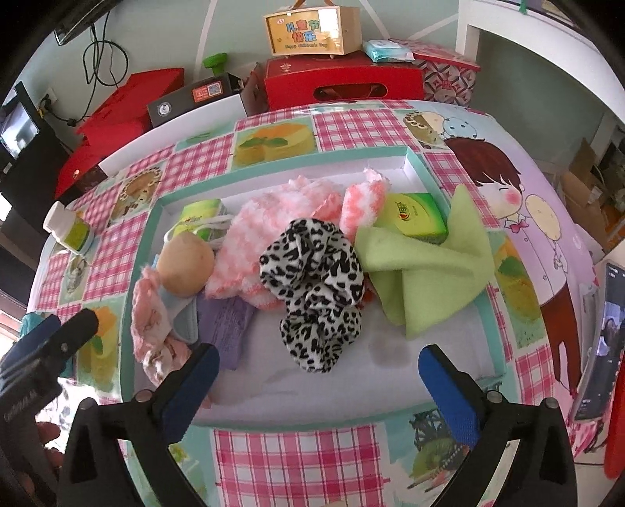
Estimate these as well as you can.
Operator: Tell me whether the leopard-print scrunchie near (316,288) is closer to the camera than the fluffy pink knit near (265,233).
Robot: yep
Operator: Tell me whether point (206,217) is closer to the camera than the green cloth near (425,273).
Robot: nope
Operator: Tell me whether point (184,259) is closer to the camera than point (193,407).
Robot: nope
